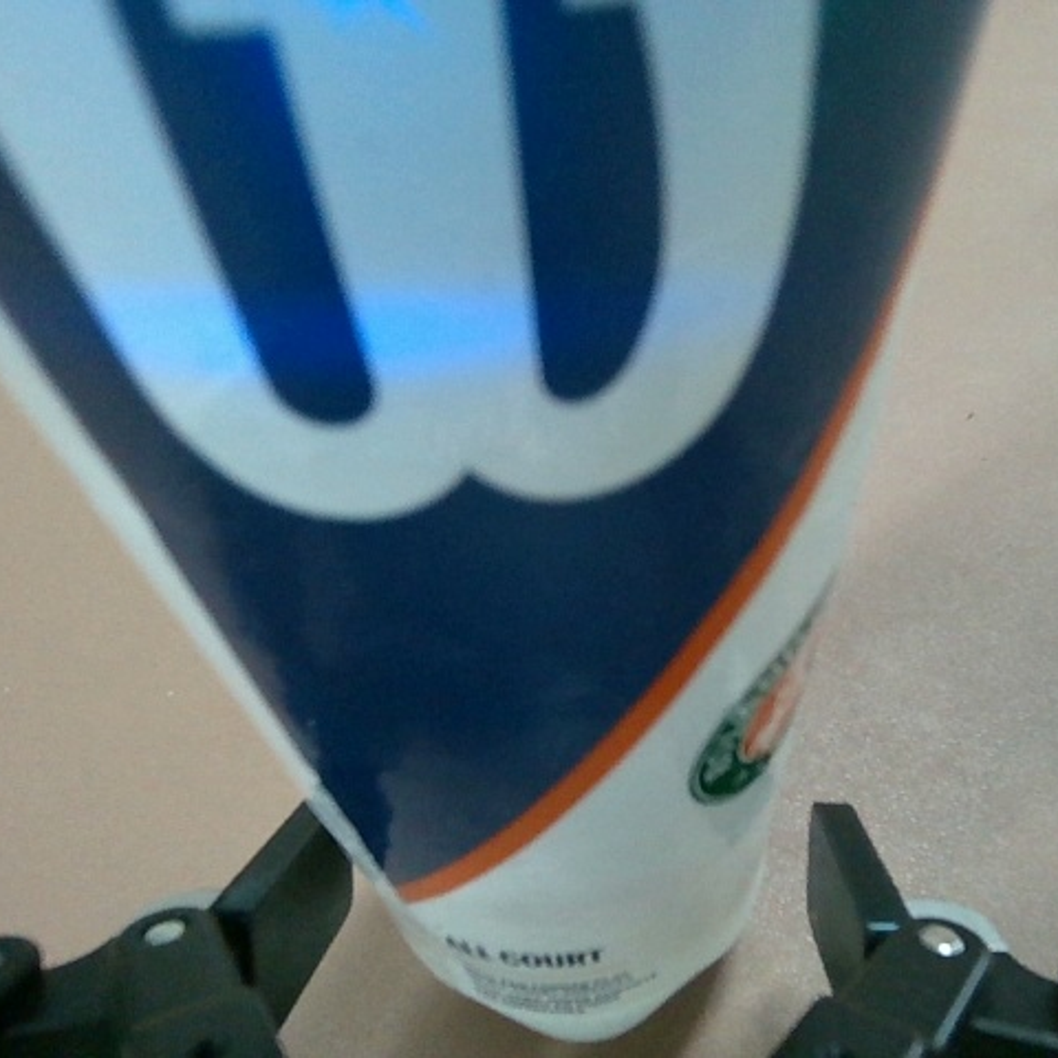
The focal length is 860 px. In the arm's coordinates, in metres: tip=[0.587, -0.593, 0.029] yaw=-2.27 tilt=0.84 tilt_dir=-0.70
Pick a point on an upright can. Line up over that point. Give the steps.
Upright can: pixel (565, 441)
Going straight down, the gripper lands at: (581, 861)
Error right in the picture ≈ 0.006 m
Error up in the picture ≈ -0.012 m, ignoring height (the point only appears above the landing spot because of the viewpoint)
Picture right, in the arm's axes = (cos(yaw), sin(yaw)) = (cos(-2.27), sin(-2.27)) = (-0.644, -0.765)
Picture up, in the arm's axes = (-sin(yaw), cos(yaw)) = (0.765, -0.644)
Move = error right × picture right + error up × picture up = 0.006 × (-0.644, -0.765) + (-0.012) × (0.765, -0.644) = (-0.013, 0.003) m
Goal = tip + move = (0.587, -0.593) + (-0.013, 0.003) = (0.574, -0.590) m
Length of the move = √((-0.013)² + 0.003²) = 0.013 m
Already lined up (within 0.02 m)? 0.013 < 0.02, so yes
